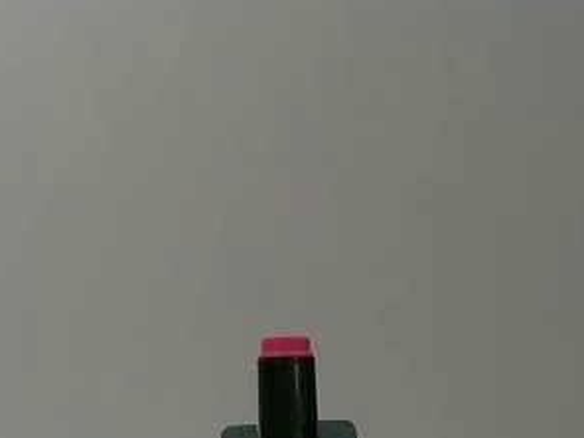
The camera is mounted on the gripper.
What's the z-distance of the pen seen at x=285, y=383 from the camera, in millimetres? 155 millimetres
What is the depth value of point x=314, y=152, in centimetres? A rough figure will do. 35 centimetres
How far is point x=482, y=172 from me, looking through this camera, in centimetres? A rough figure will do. 32 centimetres
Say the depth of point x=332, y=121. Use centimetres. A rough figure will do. 34 centimetres
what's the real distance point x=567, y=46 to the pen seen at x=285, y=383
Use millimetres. 209 millimetres
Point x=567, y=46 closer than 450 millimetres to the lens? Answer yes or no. Yes
